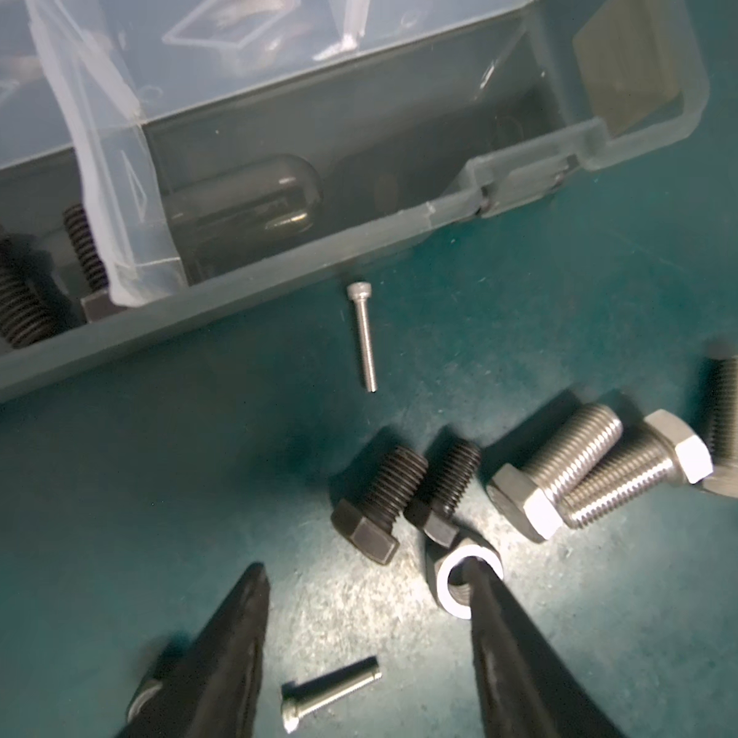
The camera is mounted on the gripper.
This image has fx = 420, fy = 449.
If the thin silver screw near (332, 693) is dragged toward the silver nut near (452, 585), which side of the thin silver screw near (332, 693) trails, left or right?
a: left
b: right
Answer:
a
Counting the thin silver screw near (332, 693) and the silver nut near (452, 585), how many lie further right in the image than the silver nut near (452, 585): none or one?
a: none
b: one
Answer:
a
